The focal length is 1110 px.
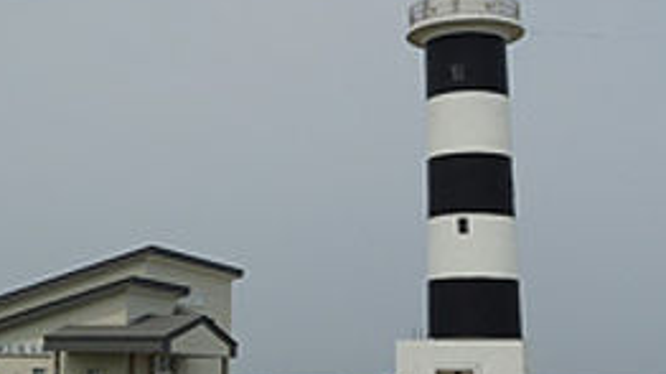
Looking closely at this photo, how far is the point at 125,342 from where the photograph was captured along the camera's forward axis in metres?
26.1

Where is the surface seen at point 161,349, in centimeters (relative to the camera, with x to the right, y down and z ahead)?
(-401, 384, 2575)

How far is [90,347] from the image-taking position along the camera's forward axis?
26263mm

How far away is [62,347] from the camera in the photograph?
26483 millimetres

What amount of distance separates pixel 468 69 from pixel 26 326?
1571 centimetres

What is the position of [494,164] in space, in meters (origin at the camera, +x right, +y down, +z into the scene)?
(4.73, -0.68, 34.63)

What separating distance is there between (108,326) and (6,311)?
347 cm

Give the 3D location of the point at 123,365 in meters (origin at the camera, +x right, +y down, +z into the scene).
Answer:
(-5.17, 4.43, 27.06)

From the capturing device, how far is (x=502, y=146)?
34.9m

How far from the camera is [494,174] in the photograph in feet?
113

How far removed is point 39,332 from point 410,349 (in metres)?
12.0

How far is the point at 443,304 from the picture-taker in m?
34.5

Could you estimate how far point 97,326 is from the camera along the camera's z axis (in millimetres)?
28139

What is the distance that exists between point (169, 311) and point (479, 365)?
31.4 ft

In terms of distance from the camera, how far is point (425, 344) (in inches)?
1365

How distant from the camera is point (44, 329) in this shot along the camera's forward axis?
1115 inches
